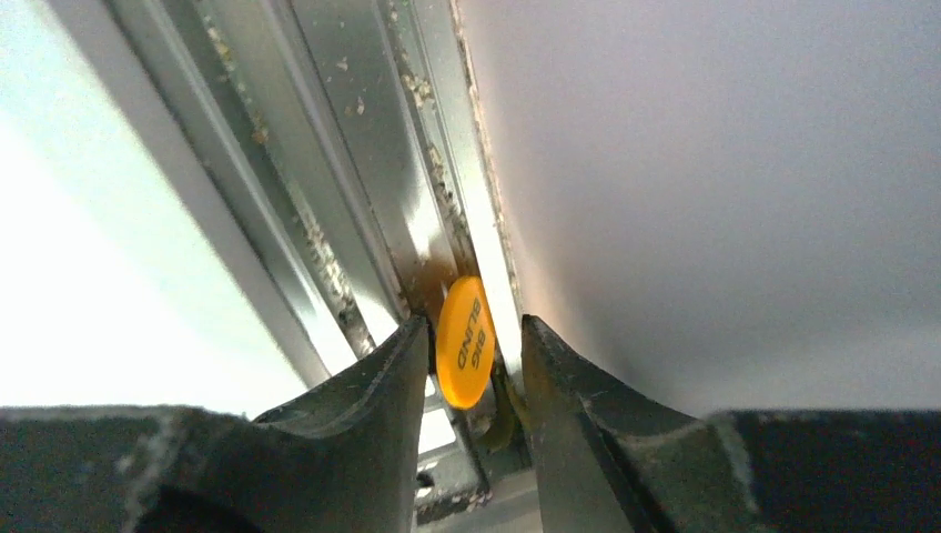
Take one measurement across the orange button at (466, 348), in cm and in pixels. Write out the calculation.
True size ~ 4.8 cm
Endpoints: (466, 275), (466, 409)
Size in the image = 409 - 275 = 134 px
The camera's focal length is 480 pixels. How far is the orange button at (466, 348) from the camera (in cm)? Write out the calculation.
Depth = focal length * true size / size in the image = 480 * 4.8 / 134 = 17.2 cm
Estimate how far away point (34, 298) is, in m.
0.10
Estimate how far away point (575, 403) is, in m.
0.08
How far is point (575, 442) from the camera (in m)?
0.07
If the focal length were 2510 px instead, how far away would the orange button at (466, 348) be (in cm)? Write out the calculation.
Depth = focal length * true size / size in the image = 2510 * 4.8 / 134 = 89.9 cm
